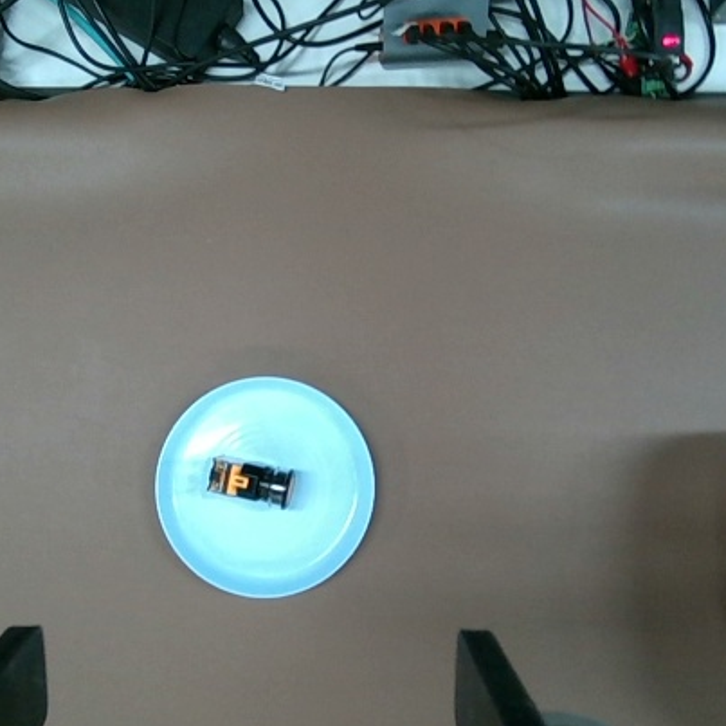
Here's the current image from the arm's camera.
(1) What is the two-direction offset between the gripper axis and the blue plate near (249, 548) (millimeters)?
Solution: 29 to the left / 100 down
